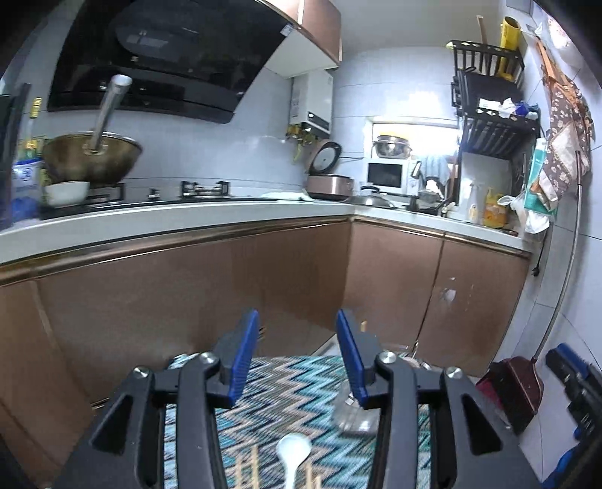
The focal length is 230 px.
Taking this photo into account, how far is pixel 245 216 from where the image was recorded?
21.30 inches

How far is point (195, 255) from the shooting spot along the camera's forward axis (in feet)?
1.505

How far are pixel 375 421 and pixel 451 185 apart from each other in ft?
4.671

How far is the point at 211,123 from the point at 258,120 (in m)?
0.332

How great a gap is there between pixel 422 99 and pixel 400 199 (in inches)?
31.40

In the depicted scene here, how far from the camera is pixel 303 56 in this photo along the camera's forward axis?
938mm

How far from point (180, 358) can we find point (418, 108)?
1871 mm

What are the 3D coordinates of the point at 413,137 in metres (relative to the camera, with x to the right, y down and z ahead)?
(0.837, -0.841, 1.366)

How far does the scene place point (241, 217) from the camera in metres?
0.532

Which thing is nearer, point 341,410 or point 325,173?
point 341,410

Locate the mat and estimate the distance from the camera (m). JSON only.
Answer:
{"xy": [286, 399], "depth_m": 0.382}

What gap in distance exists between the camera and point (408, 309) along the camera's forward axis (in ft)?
3.258

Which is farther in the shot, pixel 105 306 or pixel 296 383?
pixel 296 383

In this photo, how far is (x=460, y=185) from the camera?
45.88 inches

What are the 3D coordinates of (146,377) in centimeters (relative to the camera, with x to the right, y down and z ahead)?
(-5.5, 4.5, 6.1)

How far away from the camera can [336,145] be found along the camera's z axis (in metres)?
1.478

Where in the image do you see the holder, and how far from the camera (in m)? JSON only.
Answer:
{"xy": [358, 414], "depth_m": 0.287}

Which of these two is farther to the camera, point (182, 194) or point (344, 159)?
point (344, 159)

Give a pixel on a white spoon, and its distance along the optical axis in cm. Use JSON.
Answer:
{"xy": [294, 451], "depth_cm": 25.7}

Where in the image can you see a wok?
[92,158]

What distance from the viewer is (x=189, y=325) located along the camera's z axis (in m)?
0.475
